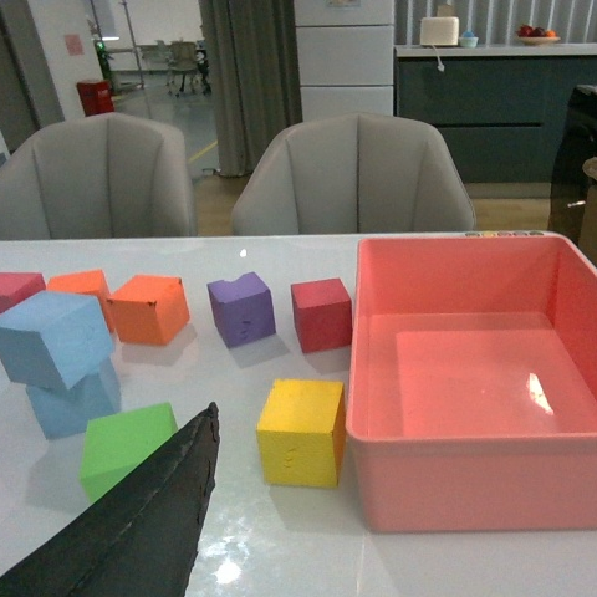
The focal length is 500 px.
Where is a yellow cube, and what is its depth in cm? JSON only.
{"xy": [301, 430], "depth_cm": 37.6}
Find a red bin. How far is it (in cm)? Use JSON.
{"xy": [513, 479], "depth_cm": 33.2}
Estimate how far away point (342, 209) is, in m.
1.091
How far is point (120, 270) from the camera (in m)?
0.769
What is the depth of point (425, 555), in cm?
35.8
